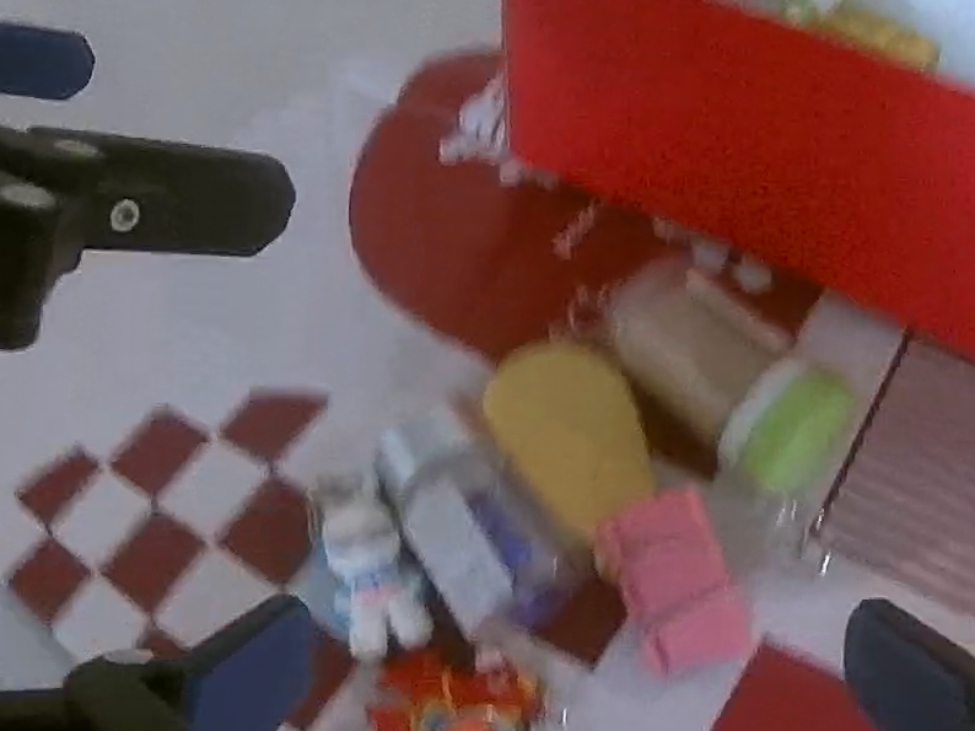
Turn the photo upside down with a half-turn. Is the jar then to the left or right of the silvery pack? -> left
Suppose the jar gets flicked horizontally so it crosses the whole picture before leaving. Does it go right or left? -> left
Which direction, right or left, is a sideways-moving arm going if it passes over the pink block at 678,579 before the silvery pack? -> left
